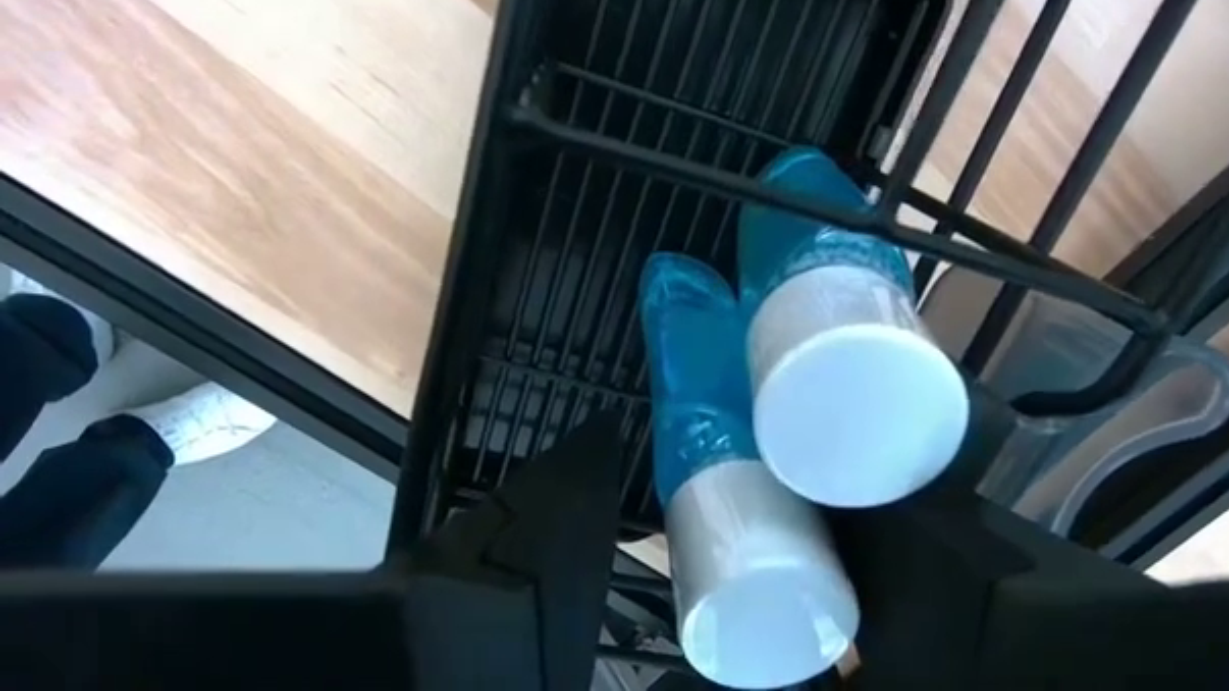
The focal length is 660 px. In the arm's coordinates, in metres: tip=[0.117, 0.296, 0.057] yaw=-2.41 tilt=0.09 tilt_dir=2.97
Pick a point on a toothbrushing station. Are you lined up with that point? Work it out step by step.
Toothbrushing station: at (610, 223)
Where the gripper would land: (717, 438)
Gap right in the picture ≈ -0.017 m
Gap up in the picture ≈ 0.020 m
Picture right, in the arm's axes = (cos(yaw), sin(yaw)) = (cos(-2.41), sin(-2.41)) = (-0.744, -0.668)
Picture up, in the arm's axes = (-sin(yaw), cos(yaw)) = (0.668, -0.744)
Move = gap right · picture right + gap up · picture up = -0.017 · (-0.744, -0.668) + 0.020 · (0.668, -0.744) = (0.026, -0.004) m
Goal = tip + move = (0.117, 0.296) + (0.026, -0.004) = (0.143, 0.292) m
Distance to move = √(0.026² + (-0.004)²) = 0.026 m
Lined up (within 0.02 m)? 0.026 ≥ 0.02, so no
